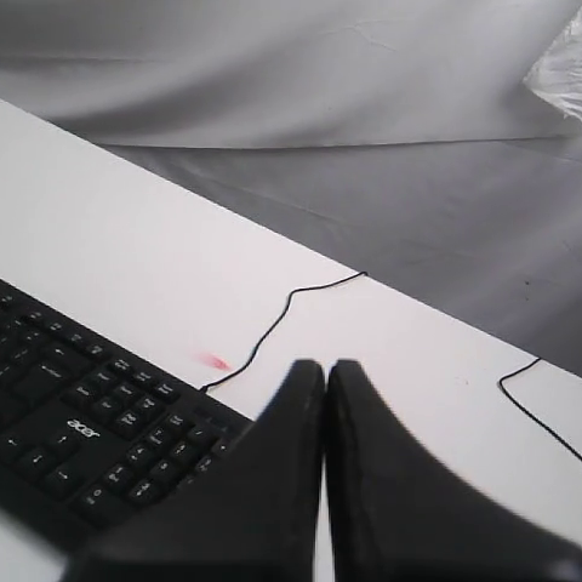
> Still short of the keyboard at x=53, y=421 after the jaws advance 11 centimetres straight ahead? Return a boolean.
true
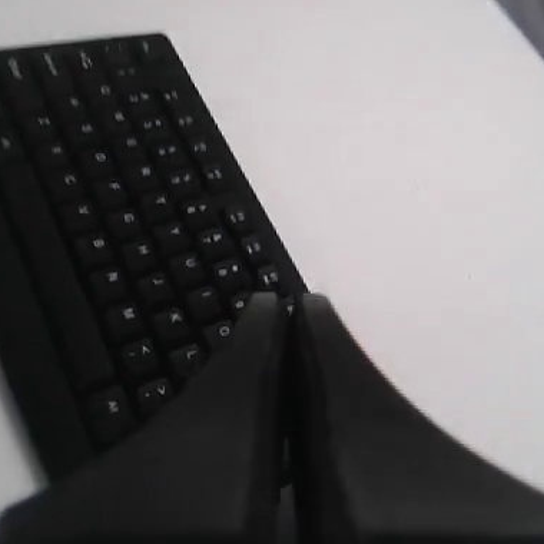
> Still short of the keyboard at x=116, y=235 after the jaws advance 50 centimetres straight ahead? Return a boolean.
false
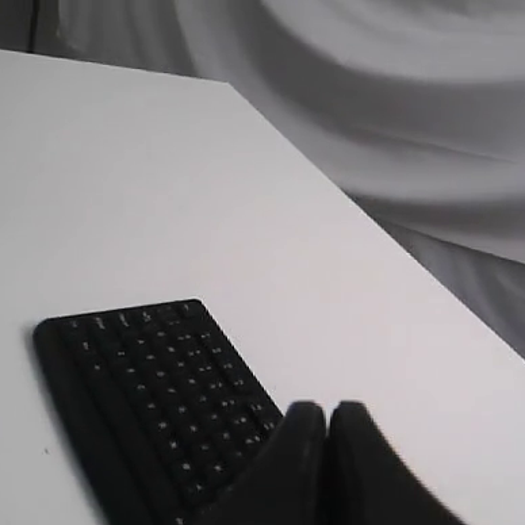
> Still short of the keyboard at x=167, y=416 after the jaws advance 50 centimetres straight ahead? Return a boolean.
false
